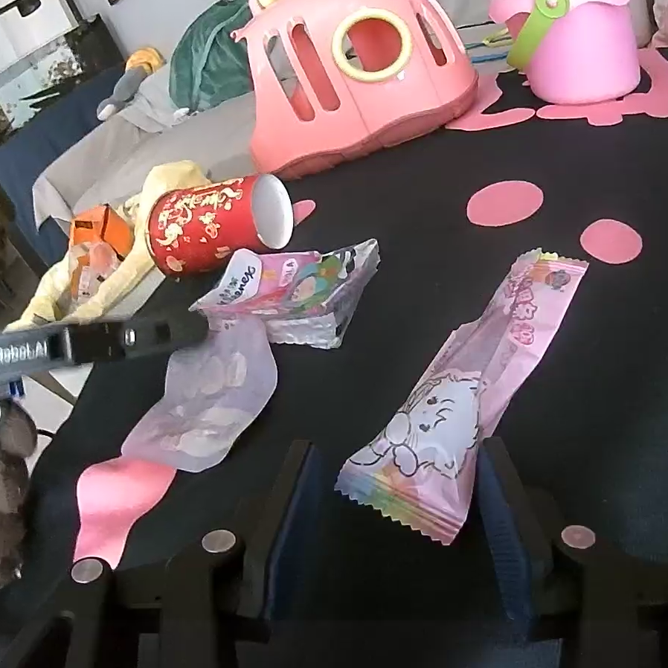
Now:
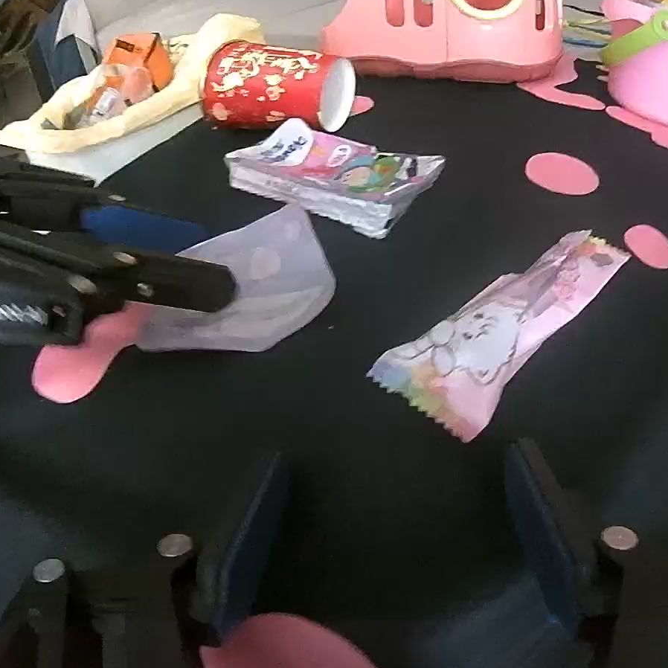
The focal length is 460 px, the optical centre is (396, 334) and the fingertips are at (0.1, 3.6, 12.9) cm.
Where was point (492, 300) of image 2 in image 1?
[443, 376]
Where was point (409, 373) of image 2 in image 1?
[374, 481]
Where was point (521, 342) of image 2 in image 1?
[485, 414]
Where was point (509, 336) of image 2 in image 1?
[469, 416]
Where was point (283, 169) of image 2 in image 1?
[239, 306]
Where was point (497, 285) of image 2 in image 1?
[447, 349]
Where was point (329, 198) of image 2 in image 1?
[279, 326]
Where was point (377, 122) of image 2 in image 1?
[322, 222]
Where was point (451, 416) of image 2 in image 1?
[426, 520]
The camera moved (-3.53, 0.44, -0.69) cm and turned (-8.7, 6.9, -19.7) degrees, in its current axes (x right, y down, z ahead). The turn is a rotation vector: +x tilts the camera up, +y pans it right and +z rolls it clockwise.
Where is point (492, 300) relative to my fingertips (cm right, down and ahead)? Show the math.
In image 1: (443, 376)
Lens distortion: small
Without the rotation = (443, 376) rotated by (8.7, -6.9, 19.7) degrees = (383, 311)
Disparity in x = 383 - 492 = -109 px
Pixels from centre = 383 - 396 = -13 px
Depth = (focal length * move right - pixels from centre * move ahead) / disparity = (460 * (-3.53) - (-13) * (-0.69)) / (-109) = (-1623.8 - 8.97) / (-109) = -1632.77 / (-109) = 15.0 cm
Right of the camera = (x - centre x) * depth / focal length = (492 - 396) * 15.0 / 460 = 3.1 cm
Down from the camera = (y - centre y) * depth / focal length = (300 - 334) * 15.0 / 460 = -1.1 cm
From the fingertips = (right, down, depth) - fingertips = (3.1, -1.1, 15.0) - (0.1, 3.6, 12.9) = (3.0, -4.7, 2.1) cm
Would the fingertips close on that exact spot? no
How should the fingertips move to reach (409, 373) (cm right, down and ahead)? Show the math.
In image 1: (374, 481)
Lens distortion: small
Without the rotation = (374, 481) rotated by (8.7, -6.9, 19.7) degrees = (284, 385)
Disparity in x = 284 - 409 = -125 px
Pixels from centre = 284 - 396 = -112 px
Depth = (focal length * move right - pixels from centre * move ahead) / disparity = (460 * (-3.53) - (-112) * (-0.69)) / (-125) = (-1623.8 - 77.28) / (-125) = -1701.08 / (-125) = 13.6 cm
Right of the camera = (x - centre x) * depth / focal length = (409 - 396) * 13.6 / 460 = 0.4 cm
Down from the camera = (y - centre y) * depth / focal length = (373 - 334) * 13.6 / 460 = 1.2 cm
From the fingertips = (right, down, depth) - fingertips = (0.4, 1.2, 13.6) - (0.1, 3.6, 12.9) = (0.3, -2.4, 0.7) cm
Would the fingertips close on that exact spot? no
